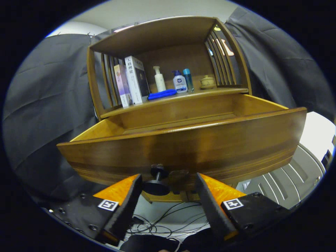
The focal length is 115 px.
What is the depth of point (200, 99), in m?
0.41
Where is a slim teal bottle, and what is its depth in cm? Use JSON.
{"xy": [188, 80], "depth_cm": 51.7}
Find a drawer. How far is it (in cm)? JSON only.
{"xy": [185, 147], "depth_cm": 14.1}
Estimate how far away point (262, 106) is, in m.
0.20
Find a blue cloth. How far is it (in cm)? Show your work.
Location: (162, 94)
Edge pixels: (147, 97), (176, 91)
Apparent span = sqrt((176 - 147)**2 + (97 - 91)**2) = 30 px
Real span ~ 13.5 cm
Depth = focal length * real span / apparent span = 115 * 13.5 / 30 = 51.8 cm
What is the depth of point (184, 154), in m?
0.15
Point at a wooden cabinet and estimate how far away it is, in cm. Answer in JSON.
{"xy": [167, 52], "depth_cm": 54.2}
